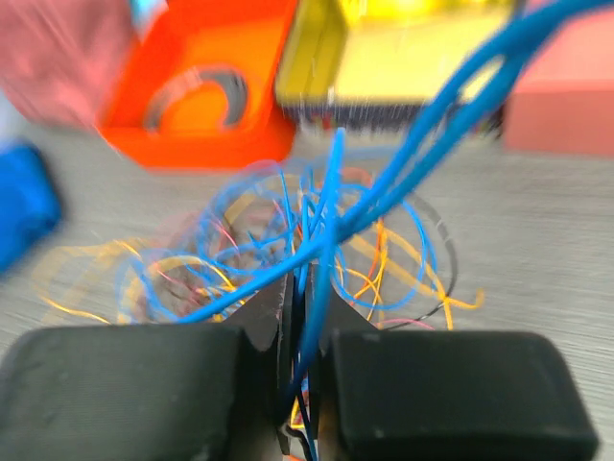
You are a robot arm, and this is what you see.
estimated 3D distance, the spot at <594, 97> to the spot at <69, 264> (inches) ... 17.8
the spot at <102, 79> rearward offset from the spot at <431, 33> (inches) ... 4.0
3D dist the spot at <174, 32> to the spot at <554, 46> (inches) ... 15.0
spatial distance the spot at <431, 33> to the spot at <102, 79> (inches) ... 14.0
